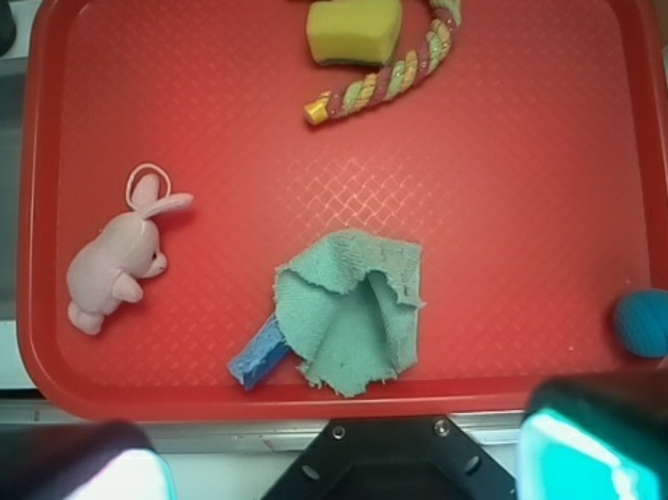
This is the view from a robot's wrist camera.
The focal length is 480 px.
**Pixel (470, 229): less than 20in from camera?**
yes

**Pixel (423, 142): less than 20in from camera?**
yes

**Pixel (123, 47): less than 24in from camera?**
yes

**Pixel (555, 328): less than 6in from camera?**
no

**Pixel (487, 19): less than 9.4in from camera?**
no

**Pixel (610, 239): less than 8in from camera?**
no

